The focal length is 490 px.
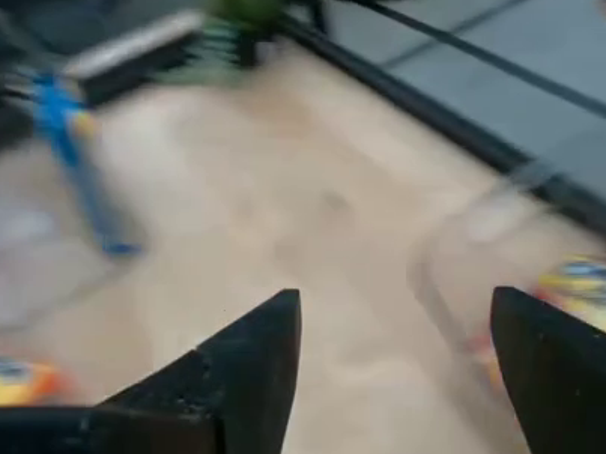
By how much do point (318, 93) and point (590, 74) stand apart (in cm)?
169.4

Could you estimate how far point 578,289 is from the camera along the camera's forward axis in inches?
9.74

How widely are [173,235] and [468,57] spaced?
1.950 metres

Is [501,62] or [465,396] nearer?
[465,396]

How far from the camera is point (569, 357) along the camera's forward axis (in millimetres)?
72

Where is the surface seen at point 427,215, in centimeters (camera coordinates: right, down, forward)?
(9.9, -0.9, 37.9)

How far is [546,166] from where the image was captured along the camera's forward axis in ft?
1.177

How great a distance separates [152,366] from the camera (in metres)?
0.354

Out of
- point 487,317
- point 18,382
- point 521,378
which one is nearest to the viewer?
point 521,378

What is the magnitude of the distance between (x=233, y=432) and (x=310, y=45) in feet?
1.956

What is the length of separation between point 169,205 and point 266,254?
0.428ft

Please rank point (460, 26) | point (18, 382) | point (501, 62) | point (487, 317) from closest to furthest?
point (487, 317), point (18, 382), point (501, 62), point (460, 26)

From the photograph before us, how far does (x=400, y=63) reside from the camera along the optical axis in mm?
2152

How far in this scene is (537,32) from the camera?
6.712ft

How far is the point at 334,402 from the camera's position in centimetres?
29.9

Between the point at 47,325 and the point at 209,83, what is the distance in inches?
13.60

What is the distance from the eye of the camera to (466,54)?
81.34 inches

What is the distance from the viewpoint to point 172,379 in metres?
0.067

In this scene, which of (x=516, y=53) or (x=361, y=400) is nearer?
(x=361, y=400)

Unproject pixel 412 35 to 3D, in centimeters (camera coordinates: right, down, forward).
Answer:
(53.0, -92.1, 229.2)

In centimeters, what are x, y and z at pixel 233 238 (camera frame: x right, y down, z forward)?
(-5.7, 0.9, 42.0)

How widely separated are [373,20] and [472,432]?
8.358 ft

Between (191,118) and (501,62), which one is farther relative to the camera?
(501,62)
